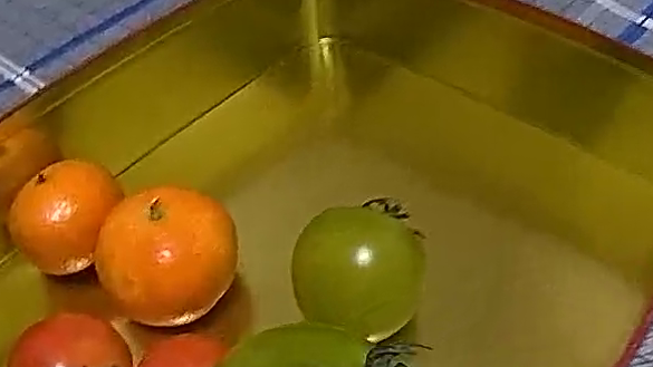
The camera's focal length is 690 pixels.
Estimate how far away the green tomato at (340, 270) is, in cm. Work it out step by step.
Actual size ≈ 3.4 cm
Edge pixels: (291, 270), (424, 270)
Apparent size = 424 - 291 = 133 px
Distance = focal length × actual size / apparent size = 690 × 3.4 / 133 = 17.6 cm
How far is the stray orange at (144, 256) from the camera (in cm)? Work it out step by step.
Actual size ≈ 3.9 cm
Edge pixels: (95, 256), (237, 256)
Apparent size = 237 - 95 = 142 px
Distance = focal length × actual size / apparent size = 690 × 3.9 / 142 = 19.0 cm
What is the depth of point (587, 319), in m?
0.186
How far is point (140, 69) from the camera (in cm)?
22.5
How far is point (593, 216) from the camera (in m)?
0.210
